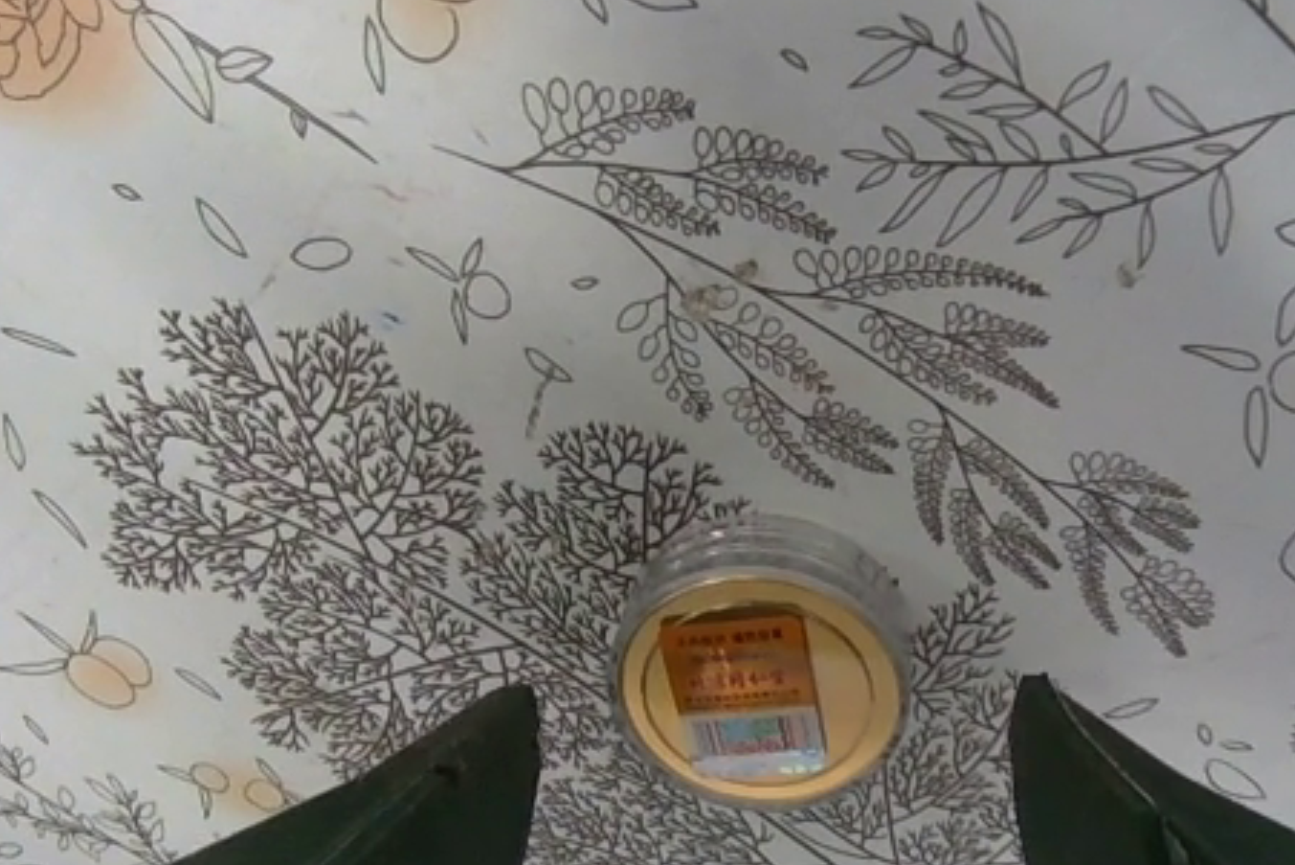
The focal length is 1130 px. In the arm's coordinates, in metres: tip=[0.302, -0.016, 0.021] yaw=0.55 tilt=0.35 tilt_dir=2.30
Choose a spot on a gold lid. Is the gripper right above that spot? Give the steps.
Gold lid: pixel (837, 731)
Going straight down, the gripper lands at: (774, 709)
Gap right in the picture: about 0.009 m
Gap up in the picture: about -0.001 m
Picture right, in the arm's axes = (cos(yaw), sin(yaw)) = (cos(0.55), sin(0.55)) = (0.853, 0.523)
Picture up, in the arm's axes = (-sin(yaw), cos(yaw)) = (-0.523, 0.853)
Move = gap right * picture right + gap up * picture up = 0.009 * (0.853, 0.523) + (-0.001) * (-0.523, 0.853) = (0.008, 0.004) m
New position = tip + move = (0.302, -0.016) + (0.008, 0.004) = (0.310, -0.012) m
Length of the move = sqrt(0.008^2 + 0.004^2) = 0.009 m
Lined up (within 0.02 m)? 0.009 < 0.02, so yes
